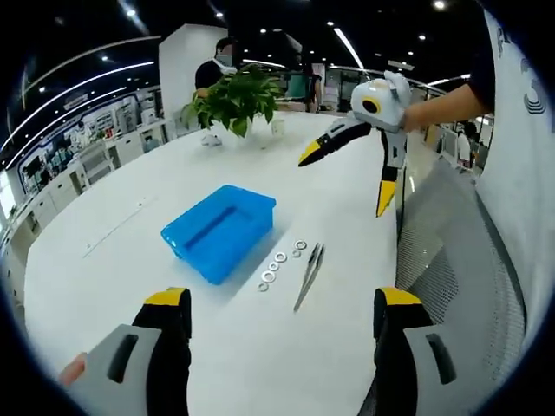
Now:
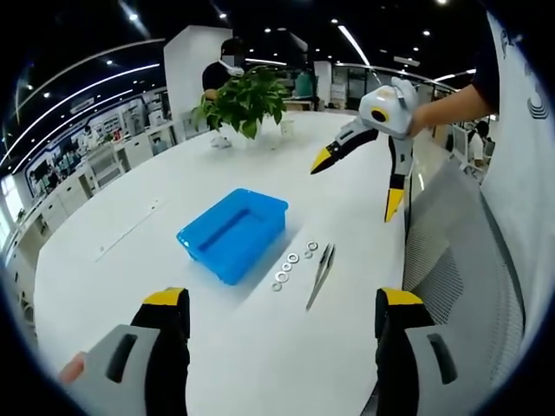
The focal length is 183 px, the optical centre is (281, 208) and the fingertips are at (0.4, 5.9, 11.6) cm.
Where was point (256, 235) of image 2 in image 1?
[242, 233]
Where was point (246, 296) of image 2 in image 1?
[232, 296]
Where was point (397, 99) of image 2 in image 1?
[389, 90]
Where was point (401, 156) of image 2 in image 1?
[394, 150]
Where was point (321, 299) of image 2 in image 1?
[310, 299]
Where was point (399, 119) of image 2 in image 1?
[391, 110]
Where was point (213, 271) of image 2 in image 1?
[198, 270]
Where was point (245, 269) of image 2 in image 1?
[231, 268]
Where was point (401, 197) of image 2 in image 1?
[393, 192]
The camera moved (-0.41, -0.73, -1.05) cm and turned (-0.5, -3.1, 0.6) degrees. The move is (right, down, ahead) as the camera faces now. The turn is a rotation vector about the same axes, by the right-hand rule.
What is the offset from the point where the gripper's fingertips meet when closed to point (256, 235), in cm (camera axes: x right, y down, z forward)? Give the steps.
Match in image 1: (242, 233)
Lens distortion: small
With the camera's turn undone = (242, 233) rotated by (0.5, 3.1, -0.6) degrees = (253, 231)
Shift in y = 231 - 235 = -4 px, too small to triangulate
Depth: about 26.9 cm
Right of the camera = (x - centre x) * depth / focal length = (256 - 281) * 26.9 / 183 = -3.7 cm
Down from the camera = (y - centre y) * depth / focal length = (235 - 208) * 26.9 / 183 = 4.0 cm
Offset = (right, down, depth) - fingertips = (-3.7, 4.0, 26.9) - (0.4, 5.9, 11.6) = (-4.1, -1.9, 15.3) cm
Would the fingertips close on that exact spot? no
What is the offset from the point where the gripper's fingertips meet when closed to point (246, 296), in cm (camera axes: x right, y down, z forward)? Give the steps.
Match in image 1: (232, 296)
Lens distortion: too large to triangulate
Depth: about 23.6 cm
Right of the camera: about -4.9 cm
Down from the camera: about 12.6 cm
Offset = (right, down, depth) - fingertips = (-4.9, 12.6, 23.6) - (0.4, 5.9, 11.6) = (-5.3, 6.7, 12.0) cm
Would the fingertips close on that exact spot? no
